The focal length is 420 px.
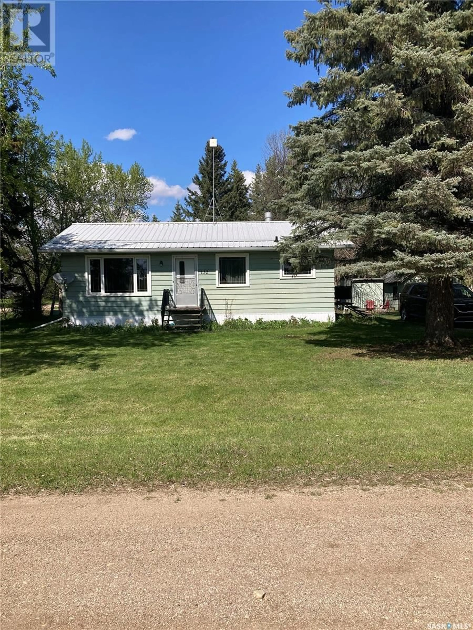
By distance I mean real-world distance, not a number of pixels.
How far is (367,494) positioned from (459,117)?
23.7 feet

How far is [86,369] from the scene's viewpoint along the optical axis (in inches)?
332

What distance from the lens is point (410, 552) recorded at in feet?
8.52

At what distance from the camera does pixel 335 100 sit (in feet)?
31.6

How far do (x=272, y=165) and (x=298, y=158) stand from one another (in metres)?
31.2

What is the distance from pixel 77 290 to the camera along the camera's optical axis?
15.2 meters

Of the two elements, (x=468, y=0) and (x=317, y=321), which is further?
(x=317, y=321)

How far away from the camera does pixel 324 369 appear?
790 cm

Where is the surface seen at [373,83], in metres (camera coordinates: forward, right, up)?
(8.27, 2.73, 4.60)

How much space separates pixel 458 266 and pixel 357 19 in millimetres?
5070

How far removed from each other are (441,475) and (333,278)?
12.2 m

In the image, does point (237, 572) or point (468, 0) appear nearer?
point (237, 572)

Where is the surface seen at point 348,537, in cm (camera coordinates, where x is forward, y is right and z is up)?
(276, 74, -148)

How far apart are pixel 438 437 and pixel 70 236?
1542 centimetres

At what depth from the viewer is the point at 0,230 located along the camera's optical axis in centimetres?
1603

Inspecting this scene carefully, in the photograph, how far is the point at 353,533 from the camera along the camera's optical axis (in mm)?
2807

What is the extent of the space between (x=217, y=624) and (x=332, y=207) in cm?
872

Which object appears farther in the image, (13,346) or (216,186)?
(216,186)

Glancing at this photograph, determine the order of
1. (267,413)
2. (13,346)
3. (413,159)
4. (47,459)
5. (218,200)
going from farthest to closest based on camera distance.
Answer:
(218,200), (13,346), (413,159), (267,413), (47,459)

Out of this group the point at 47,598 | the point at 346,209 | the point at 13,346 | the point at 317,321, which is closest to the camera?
the point at 47,598

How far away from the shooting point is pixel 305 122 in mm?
10344

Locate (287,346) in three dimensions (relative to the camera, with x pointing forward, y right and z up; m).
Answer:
(10.61, 1.30, -0.81)

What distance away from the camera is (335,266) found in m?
11.8
